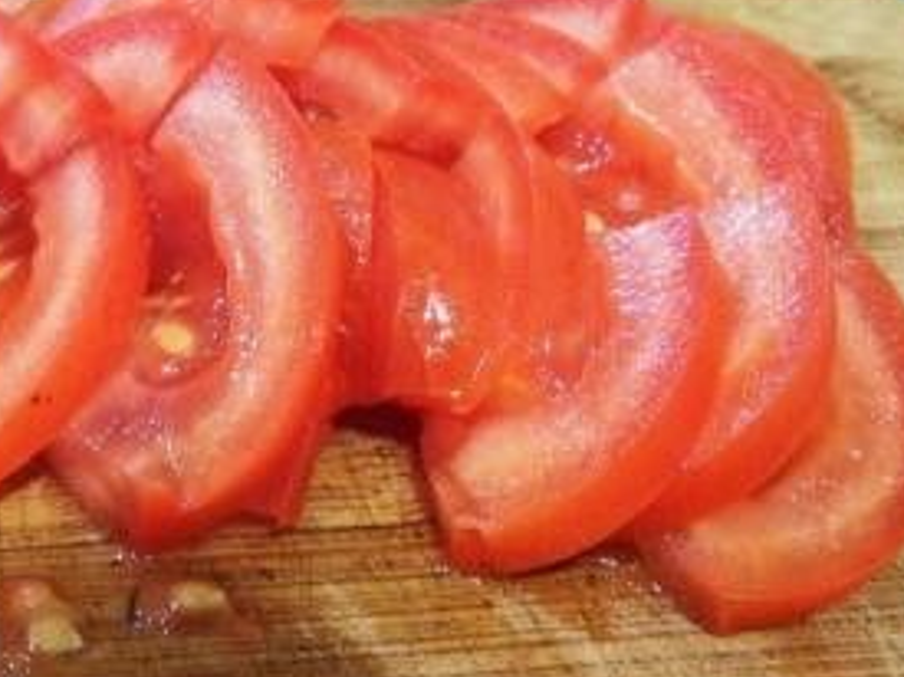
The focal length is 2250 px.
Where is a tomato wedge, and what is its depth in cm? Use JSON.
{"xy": [208, 294], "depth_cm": 27.6}
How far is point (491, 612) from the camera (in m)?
0.260
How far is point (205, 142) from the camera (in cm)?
27.1
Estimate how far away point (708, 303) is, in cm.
26.4
